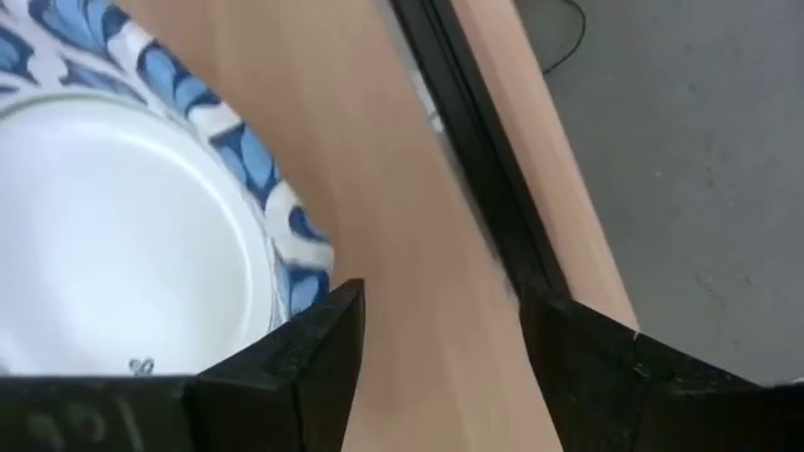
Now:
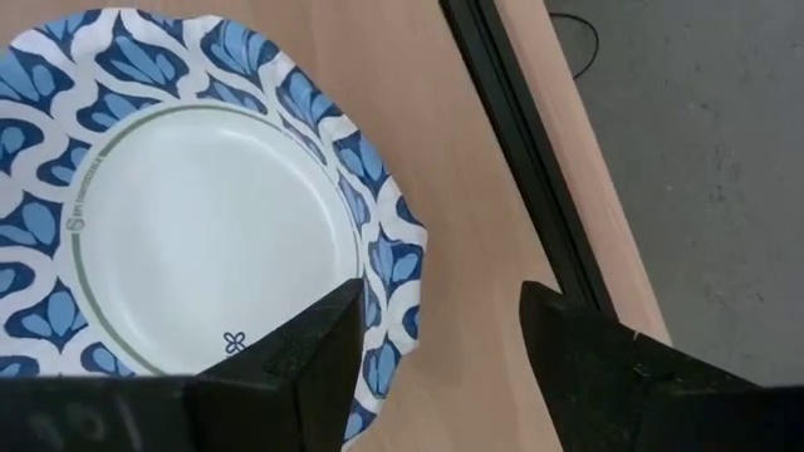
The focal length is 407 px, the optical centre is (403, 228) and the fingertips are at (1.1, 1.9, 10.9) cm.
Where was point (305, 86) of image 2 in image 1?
[166, 66]
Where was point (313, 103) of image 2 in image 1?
[178, 88]
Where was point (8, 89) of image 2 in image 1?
out of view
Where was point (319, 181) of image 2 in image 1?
[220, 187]
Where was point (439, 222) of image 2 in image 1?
[367, 228]
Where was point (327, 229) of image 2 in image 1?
[233, 235]
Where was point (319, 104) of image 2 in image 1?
[187, 90]
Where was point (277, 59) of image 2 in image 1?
[125, 31]
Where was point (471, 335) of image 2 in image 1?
[412, 356]
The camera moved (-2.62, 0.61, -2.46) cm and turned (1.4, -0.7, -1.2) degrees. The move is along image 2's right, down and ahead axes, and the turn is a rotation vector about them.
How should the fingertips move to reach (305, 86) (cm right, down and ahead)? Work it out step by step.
Same point in image 1: (166, 66)
Lens distortion: small
Corrected for the turn = (166, 66) rotated by (-1.4, 0.7, 1.2) degrees = (178, 74)
Shift in x = 178 − 305 = -127 px
Pixels from centre = 178 − 403 = -225 px
Depth = (focal length × move right − pixels from centre × move ahead) / shift = (407 × (-2.62) − (-225) × (-2.46)) / (-127) = (-1066.34 − 553.5) / (-127) = -1619.84 / (-127) = 12.8 cm
Right of the camera = (x − centre x) × depth / focal length = (305 − 403) × 12.8 / 407 = -3.1 cm
Down from the camera = (y − centre y) × depth / focal length = (86 − 228) × 12.8 / 407 = -4.5 cm
From the fingertips = (right, down, depth) − fingertips = (-3.1, -4.5, 12.8) − (1.1, 1.9, 10.9) = (-4.2, -6.4, 1.9) cm
Between the fingers? no
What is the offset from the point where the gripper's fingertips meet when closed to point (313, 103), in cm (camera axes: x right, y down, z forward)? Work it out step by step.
Same point in image 1: (178, 88)
Lens distortion: small
Corrected for the turn = (178, 88) rotated by (-1.4, 0.7, 1.2) degrees = (189, 95)
Shift in x = 189 − 313 = -124 px
Pixels from centre = 189 − 403 = -214 px
Depth = (focal length × move right − pixels from centre × move ahead) / shift = (407 × (-2.62) − (-214) × (-2.46)) / (-124) = (-1066.34 − 526.44) / (-124) = -1592.78 / (-124) = 12.8 cm
Right of the camera = (x − centre x) × depth / focal length = (313 − 403) × 12.8 / 407 = -2.8 cm
Down from the camera = (y − centre y) × depth / focal length = (103 − 228) × 12.8 / 407 = -3.9 cm
From the fingertips = (right, down, depth) − fingertips = (-2.8, -3.9, 12.8) − (1.1, 1.9, 10.9) = (-3.9, -5.8, 1.9) cm
Between the fingers? no
